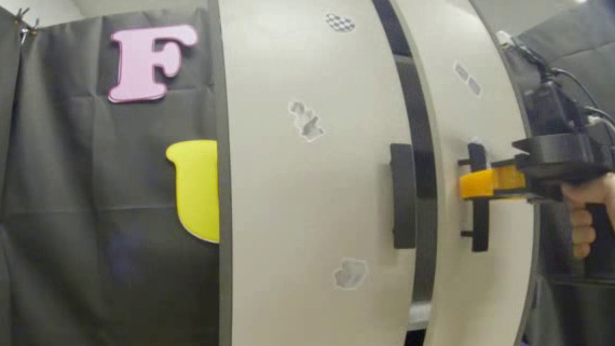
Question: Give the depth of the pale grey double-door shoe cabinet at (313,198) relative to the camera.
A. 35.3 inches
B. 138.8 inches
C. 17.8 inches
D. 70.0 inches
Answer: C. 17.8 inches

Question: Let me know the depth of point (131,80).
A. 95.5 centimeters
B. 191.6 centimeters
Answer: A. 95.5 centimeters

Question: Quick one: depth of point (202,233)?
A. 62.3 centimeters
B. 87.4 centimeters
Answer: B. 87.4 centimeters

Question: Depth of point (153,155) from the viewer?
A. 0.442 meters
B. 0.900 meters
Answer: B. 0.900 meters

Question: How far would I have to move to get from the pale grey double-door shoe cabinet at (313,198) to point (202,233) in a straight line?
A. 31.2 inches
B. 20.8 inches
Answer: B. 20.8 inches

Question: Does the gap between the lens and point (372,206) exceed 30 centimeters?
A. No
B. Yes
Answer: B. Yes

